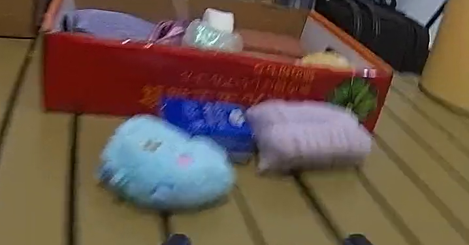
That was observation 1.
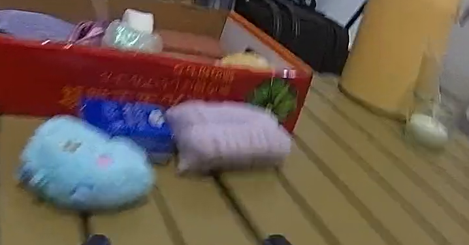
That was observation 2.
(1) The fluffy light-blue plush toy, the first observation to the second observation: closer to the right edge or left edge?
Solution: Left edge.
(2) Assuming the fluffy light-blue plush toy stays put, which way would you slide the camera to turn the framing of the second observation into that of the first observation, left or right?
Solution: Left.
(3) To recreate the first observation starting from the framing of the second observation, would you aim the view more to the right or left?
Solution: Left.
